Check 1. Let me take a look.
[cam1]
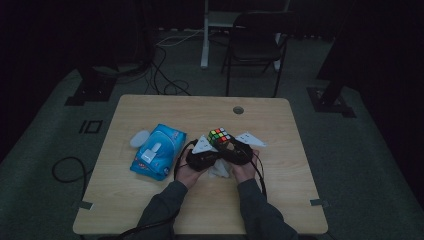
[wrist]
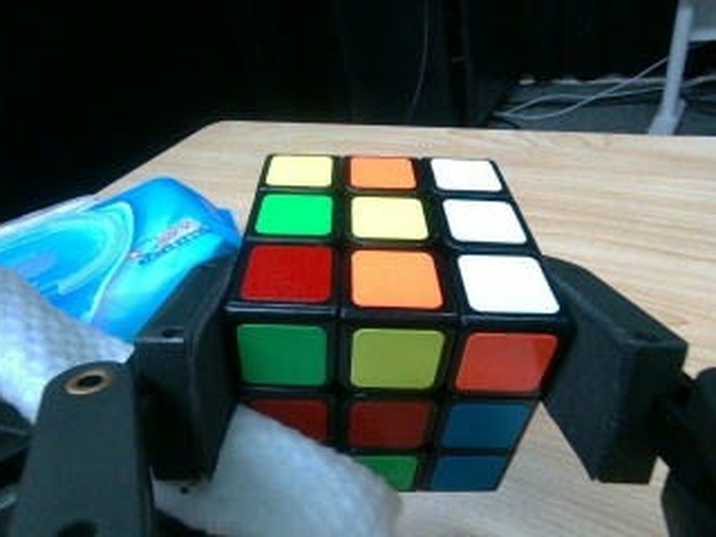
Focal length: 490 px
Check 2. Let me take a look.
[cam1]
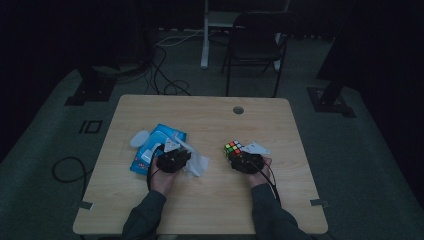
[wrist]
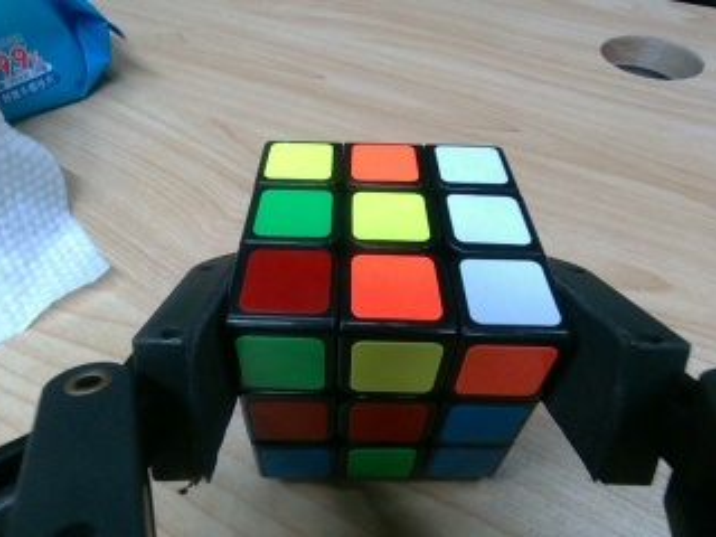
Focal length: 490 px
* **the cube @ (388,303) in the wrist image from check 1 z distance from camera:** 3.1 inches
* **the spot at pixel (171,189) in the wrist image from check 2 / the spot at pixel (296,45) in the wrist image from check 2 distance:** 5.1 inches
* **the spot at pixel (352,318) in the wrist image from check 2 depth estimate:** 2.7 inches
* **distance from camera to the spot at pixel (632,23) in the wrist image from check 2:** 11.5 inches
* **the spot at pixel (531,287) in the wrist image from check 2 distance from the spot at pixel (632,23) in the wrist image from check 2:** 11.6 inches
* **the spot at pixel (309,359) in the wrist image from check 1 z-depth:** 3.2 inches
